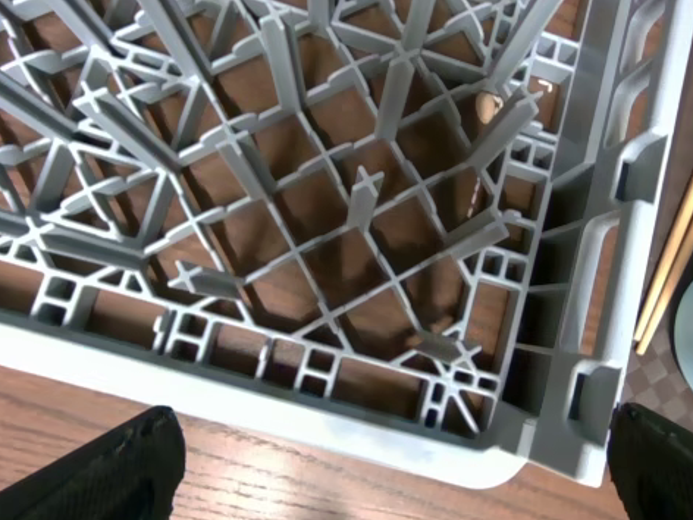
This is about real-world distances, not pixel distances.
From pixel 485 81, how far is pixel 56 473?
0.884ft

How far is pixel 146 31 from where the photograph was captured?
27.4 centimetres

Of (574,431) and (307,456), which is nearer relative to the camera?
(574,431)

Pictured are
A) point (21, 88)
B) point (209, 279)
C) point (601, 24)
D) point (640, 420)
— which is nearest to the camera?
point (640, 420)

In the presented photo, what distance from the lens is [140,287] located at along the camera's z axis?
0.265m

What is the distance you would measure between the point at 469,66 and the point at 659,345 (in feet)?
0.653

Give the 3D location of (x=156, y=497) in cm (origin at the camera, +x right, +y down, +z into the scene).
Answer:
(-3.4, 4.3, 8.9)

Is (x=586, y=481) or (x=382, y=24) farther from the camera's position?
(x=382, y=24)

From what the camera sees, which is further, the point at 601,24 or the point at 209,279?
the point at 601,24

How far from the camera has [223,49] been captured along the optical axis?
28.0cm

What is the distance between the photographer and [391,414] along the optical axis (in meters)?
0.259

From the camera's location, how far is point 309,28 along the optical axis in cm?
27.8

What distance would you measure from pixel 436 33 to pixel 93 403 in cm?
27.9

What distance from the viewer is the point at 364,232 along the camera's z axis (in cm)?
26.3

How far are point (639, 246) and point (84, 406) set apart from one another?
277 millimetres

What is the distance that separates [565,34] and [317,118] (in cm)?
16.3

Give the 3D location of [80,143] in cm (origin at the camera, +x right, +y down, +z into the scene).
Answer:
(-13.8, -6.1, 26.1)

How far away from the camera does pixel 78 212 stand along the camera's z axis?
261 millimetres

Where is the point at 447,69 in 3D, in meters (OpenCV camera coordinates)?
(0.059, -0.111, 0.274)

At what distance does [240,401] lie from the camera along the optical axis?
23.9 centimetres

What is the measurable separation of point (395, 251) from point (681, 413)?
193 mm

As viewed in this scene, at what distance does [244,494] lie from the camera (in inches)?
10.13

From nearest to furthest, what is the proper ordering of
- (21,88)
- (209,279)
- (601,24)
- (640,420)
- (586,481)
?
(640,420)
(586,481)
(209,279)
(21,88)
(601,24)
